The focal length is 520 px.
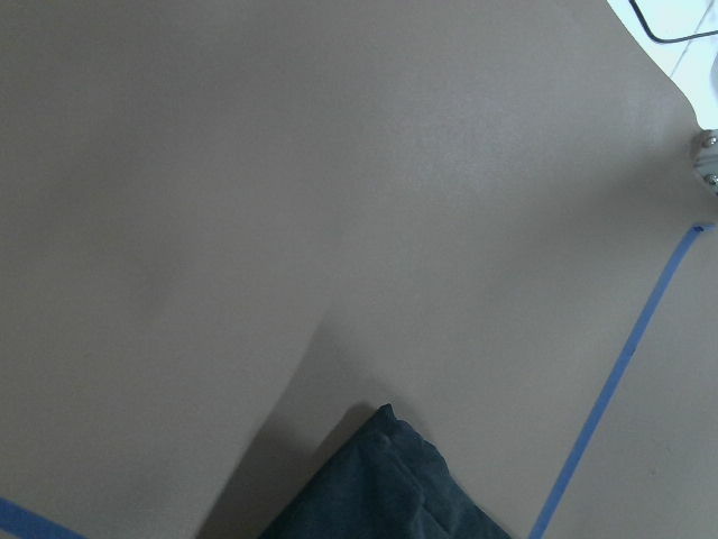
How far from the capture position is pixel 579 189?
12.61 inches

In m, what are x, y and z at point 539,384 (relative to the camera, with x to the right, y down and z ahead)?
(0.105, 0.065, 0.305)

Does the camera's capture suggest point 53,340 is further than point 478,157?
No

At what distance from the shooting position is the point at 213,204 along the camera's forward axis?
0.23 m

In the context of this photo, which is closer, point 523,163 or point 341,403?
point 341,403

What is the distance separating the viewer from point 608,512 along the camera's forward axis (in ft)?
1.09

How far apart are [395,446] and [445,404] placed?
3.8cm

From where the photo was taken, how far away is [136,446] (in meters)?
0.22

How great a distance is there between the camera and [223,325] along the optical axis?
0.765 feet

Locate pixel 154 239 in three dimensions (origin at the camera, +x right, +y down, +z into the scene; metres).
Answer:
(-0.087, -0.014, 0.221)

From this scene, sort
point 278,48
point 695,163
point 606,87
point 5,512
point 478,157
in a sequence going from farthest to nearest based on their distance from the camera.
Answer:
point 695,163 > point 606,87 > point 478,157 > point 278,48 > point 5,512

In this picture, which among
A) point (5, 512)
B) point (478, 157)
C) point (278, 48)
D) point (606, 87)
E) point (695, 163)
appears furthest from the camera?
point (695, 163)

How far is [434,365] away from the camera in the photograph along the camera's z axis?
0.903 feet

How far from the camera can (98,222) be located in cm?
21.1

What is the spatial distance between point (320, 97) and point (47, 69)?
0.11 meters

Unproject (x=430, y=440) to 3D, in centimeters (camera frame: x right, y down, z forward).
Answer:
(3.7, 8.9, 27.7)

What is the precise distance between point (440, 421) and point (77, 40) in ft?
0.79

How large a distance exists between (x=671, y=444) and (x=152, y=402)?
13.33 inches

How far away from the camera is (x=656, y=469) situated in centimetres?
35.2

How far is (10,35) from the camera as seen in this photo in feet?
0.65

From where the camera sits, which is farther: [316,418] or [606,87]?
[606,87]

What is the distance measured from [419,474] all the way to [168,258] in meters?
0.16

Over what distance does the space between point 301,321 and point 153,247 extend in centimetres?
7.4
